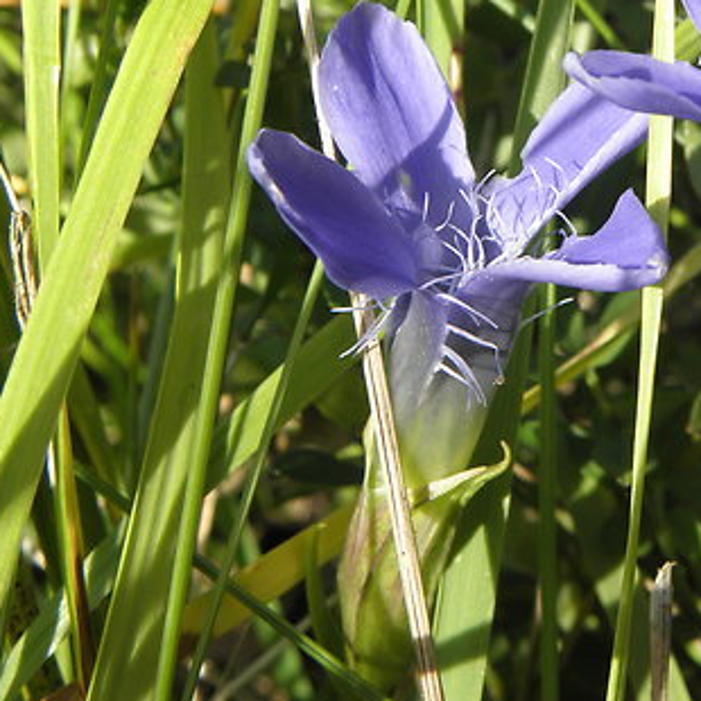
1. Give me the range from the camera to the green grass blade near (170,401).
19.1 cm
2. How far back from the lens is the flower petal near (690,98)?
15.8 cm
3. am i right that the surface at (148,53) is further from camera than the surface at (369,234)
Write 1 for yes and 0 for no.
1
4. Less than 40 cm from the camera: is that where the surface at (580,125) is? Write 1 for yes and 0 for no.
1
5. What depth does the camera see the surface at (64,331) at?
18.1 cm
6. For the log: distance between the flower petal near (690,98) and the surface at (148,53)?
5.8 cm
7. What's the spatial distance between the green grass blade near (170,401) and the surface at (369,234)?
3.2 cm
